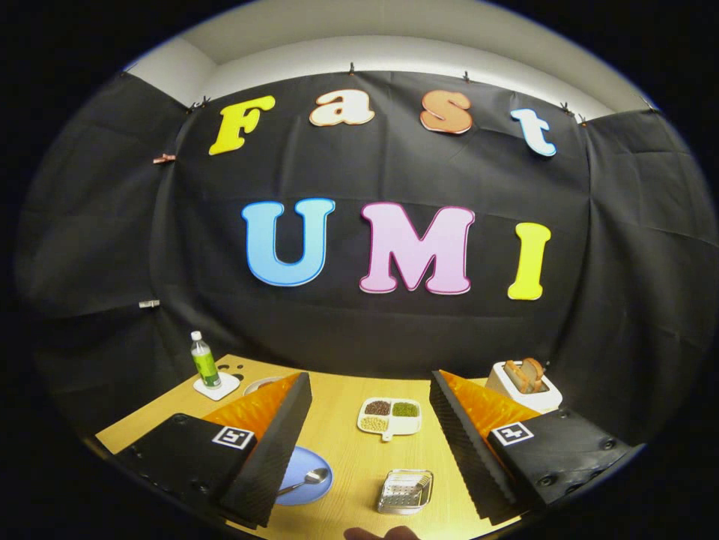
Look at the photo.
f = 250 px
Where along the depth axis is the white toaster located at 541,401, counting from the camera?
0.304 metres or so.
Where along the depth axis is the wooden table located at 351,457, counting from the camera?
0.365 metres or so.
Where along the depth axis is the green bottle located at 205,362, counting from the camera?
0.553 metres or so.
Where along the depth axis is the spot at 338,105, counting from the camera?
0.733 metres or so.
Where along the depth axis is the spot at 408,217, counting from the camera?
0.755 metres or so.
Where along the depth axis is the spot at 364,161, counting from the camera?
0.747 metres or so.
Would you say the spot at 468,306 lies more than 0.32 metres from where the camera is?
yes
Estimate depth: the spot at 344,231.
Roughly 0.773 metres.
